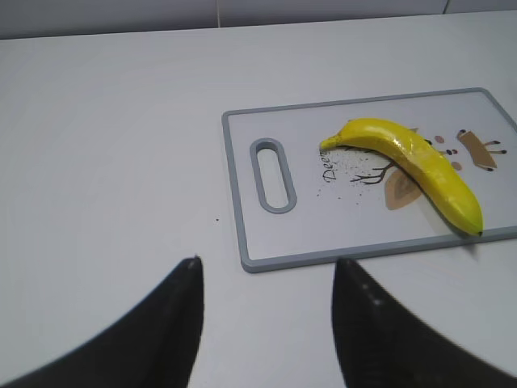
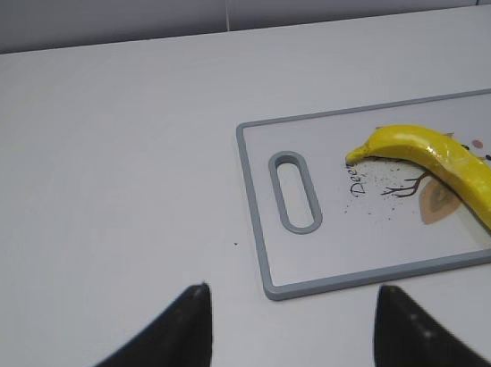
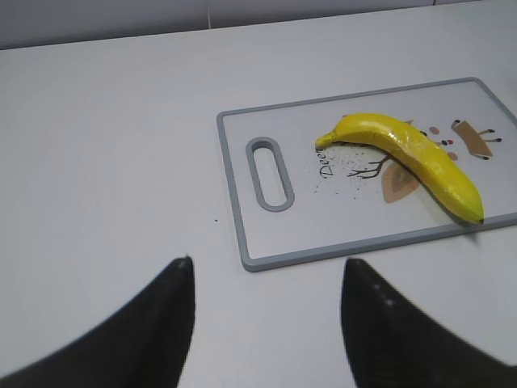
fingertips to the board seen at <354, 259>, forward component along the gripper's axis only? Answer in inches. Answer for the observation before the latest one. 9.7
